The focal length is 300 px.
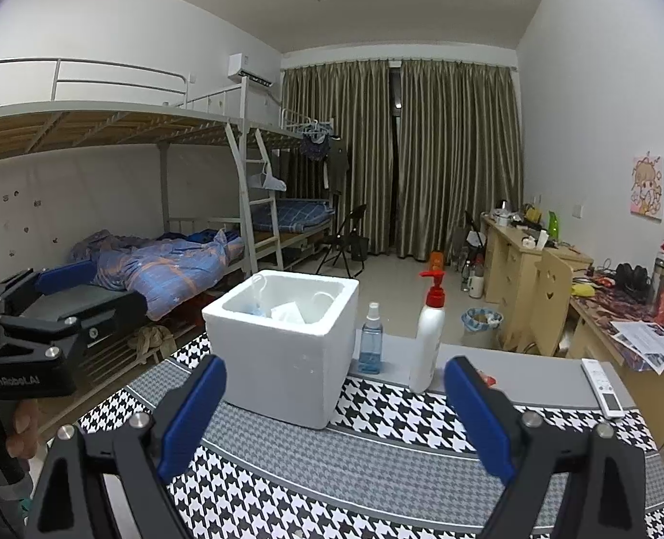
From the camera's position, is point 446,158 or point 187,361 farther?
point 446,158

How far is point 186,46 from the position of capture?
2128mm

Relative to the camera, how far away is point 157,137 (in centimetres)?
195.6

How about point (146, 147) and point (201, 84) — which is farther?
point (201, 84)

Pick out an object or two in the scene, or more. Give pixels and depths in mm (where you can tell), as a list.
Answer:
- spray bottle (370,341): 477 mm
- remote (602,387)

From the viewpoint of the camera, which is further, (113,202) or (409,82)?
(409,82)

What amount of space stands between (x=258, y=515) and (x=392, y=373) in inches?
13.05

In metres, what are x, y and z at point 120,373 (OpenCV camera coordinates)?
(-1.217, 0.584, 1.296)

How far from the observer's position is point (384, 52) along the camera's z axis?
10.472ft

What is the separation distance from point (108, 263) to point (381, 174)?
3282 millimetres

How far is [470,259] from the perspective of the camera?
296.1 cm

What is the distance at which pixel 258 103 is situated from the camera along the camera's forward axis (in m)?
3.482

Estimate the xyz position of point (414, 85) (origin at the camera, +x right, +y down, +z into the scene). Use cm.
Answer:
(106.3, -241.7, 320.7)

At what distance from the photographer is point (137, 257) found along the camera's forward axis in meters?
1.411

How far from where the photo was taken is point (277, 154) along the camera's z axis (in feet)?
13.422

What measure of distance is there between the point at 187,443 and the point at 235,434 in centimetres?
33.1

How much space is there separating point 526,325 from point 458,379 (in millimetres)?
1589

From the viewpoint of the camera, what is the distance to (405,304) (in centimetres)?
253.4
